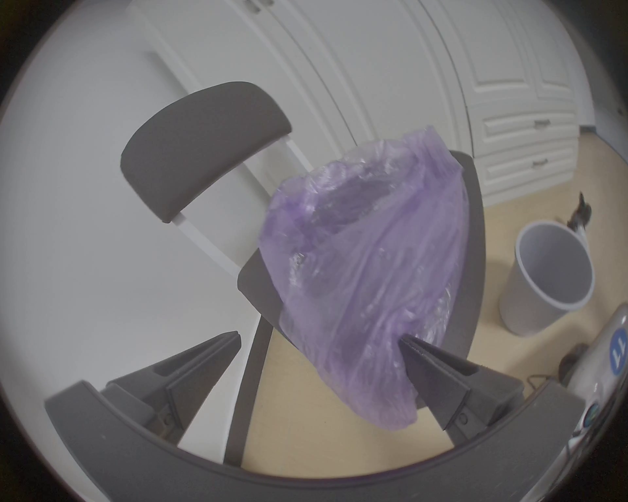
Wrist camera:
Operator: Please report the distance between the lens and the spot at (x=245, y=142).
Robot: roughly 315 mm
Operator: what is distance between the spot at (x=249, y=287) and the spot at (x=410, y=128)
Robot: roughly 630 mm
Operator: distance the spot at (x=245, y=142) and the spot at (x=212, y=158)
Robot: roughly 82 mm
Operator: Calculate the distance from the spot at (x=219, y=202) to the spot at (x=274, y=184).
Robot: roughly 271 mm
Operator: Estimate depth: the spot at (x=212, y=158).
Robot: roughly 277 mm
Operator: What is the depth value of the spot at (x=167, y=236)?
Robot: roughly 474 mm
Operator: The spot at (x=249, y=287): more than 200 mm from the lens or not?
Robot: yes
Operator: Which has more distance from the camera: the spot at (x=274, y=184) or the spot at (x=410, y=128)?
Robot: the spot at (x=274, y=184)
